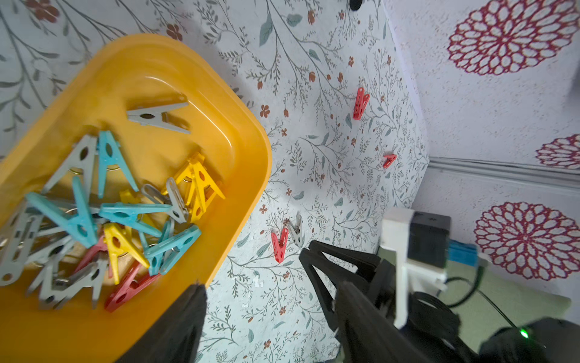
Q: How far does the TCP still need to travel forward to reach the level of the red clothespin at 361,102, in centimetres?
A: Roughly 37cm ahead of the tips.
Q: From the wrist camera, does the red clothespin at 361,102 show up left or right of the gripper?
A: Right, I think.
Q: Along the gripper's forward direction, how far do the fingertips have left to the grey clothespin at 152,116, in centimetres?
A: Estimated 14cm.
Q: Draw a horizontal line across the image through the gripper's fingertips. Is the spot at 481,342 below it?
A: Yes.
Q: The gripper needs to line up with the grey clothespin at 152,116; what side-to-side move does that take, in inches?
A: It comes to 5in to the left.
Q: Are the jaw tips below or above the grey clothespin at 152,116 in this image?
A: The jaw tips appear below the grey clothespin at 152,116 in the image.
